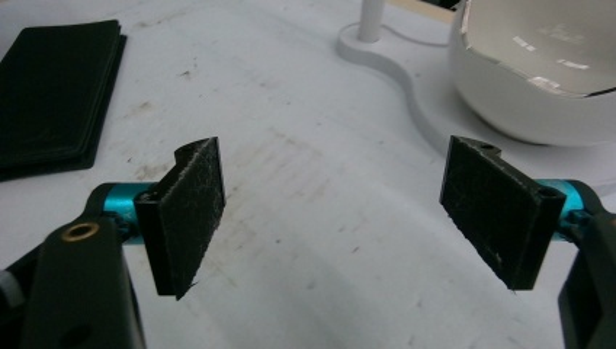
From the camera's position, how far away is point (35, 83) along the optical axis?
0.26 meters

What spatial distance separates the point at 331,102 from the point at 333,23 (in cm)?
13.6

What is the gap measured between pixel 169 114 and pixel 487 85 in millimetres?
230

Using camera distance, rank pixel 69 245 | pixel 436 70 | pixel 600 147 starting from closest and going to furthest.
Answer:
1. pixel 69 245
2. pixel 600 147
3. pixel 436 70

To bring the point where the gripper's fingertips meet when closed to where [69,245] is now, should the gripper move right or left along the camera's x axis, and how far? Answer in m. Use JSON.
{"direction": "left", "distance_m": 0.056}

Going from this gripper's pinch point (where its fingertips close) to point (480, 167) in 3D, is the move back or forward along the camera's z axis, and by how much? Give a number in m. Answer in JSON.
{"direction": "back", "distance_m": 0.025}

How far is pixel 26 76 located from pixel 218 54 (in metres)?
0.16

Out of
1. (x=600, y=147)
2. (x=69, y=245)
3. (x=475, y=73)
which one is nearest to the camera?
(x=69, y=245)

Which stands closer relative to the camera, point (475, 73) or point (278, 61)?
point (475, 73)

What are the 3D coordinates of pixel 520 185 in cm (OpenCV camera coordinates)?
(4.9, 0.3, 7.3)

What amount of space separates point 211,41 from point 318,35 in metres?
0.11

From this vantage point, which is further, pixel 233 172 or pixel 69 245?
pixel 233 172

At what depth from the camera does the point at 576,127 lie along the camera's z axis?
0.17m

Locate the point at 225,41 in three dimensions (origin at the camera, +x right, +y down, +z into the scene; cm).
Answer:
(-8.5, -13.8, 32.7)

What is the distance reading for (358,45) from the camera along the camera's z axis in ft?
0.97

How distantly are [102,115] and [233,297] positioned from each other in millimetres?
188

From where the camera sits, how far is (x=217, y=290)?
0.17 meters

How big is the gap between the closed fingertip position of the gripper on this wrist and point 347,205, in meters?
0.09

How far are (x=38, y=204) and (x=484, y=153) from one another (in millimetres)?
253

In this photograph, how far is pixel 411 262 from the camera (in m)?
0.18

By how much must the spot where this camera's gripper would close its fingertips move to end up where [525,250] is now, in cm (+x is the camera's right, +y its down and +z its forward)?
(4.2, 1.1, -4.0)

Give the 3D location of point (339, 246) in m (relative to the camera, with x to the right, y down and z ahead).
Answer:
(0.018, 0.042, 0.182)

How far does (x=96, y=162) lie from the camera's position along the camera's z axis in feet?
0.74

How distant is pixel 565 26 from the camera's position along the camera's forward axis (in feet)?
0.73

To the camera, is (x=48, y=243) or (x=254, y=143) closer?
(x=48, y=243)

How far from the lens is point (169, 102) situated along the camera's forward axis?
265 mm

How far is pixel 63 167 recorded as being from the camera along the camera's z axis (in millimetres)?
216
